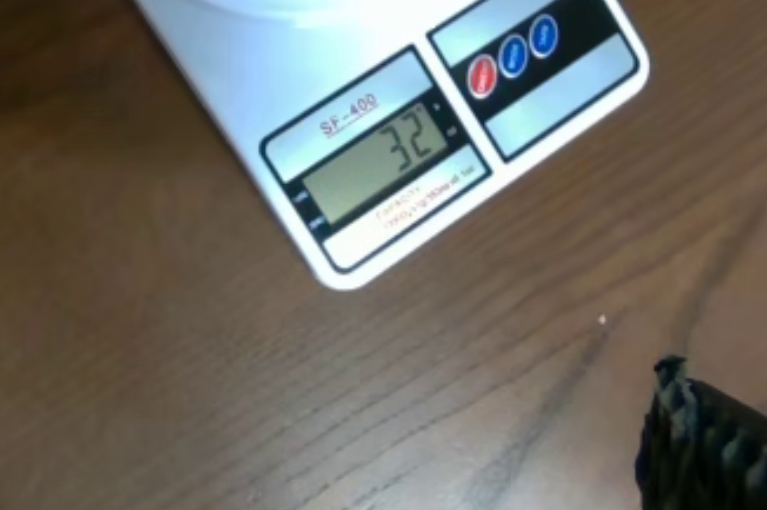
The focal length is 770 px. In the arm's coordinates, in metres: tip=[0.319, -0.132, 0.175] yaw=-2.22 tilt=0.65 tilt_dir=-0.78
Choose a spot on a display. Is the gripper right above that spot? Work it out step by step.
Display: pixel (403, 146)
Going straight down, the gripper lands at: (237, 339)
Gap right in the image ≈ 0.056 m
Gap up in the image ≈ 0.068 m
Image right, in the arm's axes = (cos(yaw), sin(yaw)) = (cos(-2.22), sin(-2.22)) = (-0.605, -0.797)
Image up, in the arm's axes = (-sin(yaw), cos(yaw)) = (0.797, -0.605)
Move = gap right × image right + gap up × image up = 0.056 × (-0.605, -0.797) + 0.068 × (0.797, -0.605) = (0.020, -0.086) m
Goal = tip + move = (0.319, -0.132) + (0.020, -0.086) = (0.339, -0.218) m
Distance to move = √(0.020² + (-0.086)²) = 0.088 m
Lined up (within 0.02 m)? 0.088 ≥ 0.02, so no
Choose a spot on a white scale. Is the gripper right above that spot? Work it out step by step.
White scale: pixel (403, 57)
Going straight down, the gripper lands at: (237, 339)
Gap right in the image ≈ 0.056 m
Gap up in the image ≈ 0.099 m
Image right, in the arm's axes = (cos(yaw), sin(yaw)) = (cos(-2.22), sin(-2.22)) = (-0.605, -0.797)
Image up, in the arm's axes = (-sin(yaw), cos(yaw)) = (0.797, -0.605)
Move = gap right × image right + gap up × image up = 0.056 × (-0.605, -0.797) + 0.099 × (0.797, -0.605) = (0.045, -0.105) m
Goal = tip + move = (0.319, -0.132) + (0.045, -0.105) = (0.364, -0.237) m
Distance to move = √(0.045² + (-0.105)²) = 0.114 m
Lined up (within 0.02 m)? 0.114 ≥ 0.02, so no
